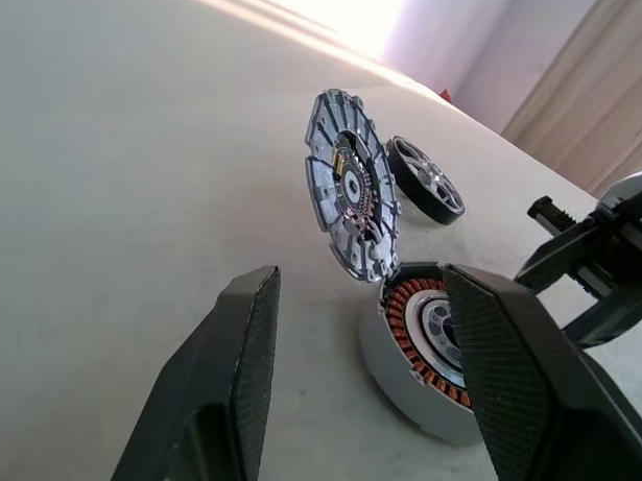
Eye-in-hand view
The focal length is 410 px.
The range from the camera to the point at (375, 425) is 6.7 inches.
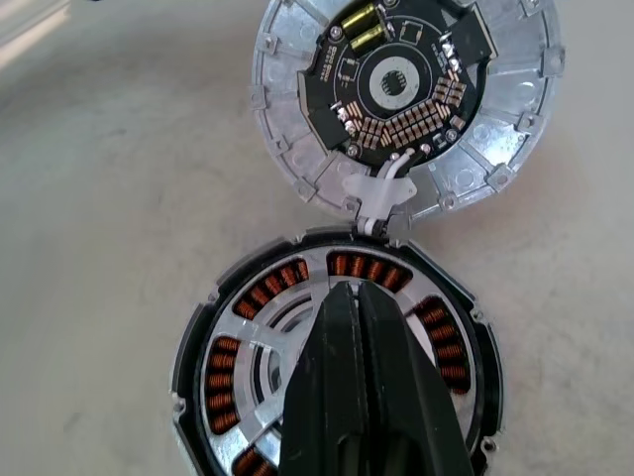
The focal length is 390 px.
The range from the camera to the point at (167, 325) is 5.7 inches.
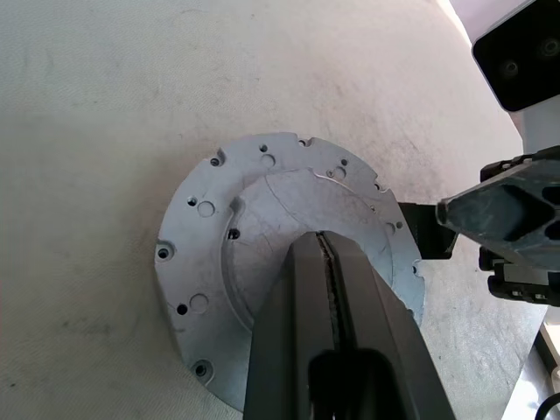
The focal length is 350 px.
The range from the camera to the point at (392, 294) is 2.7 inches.
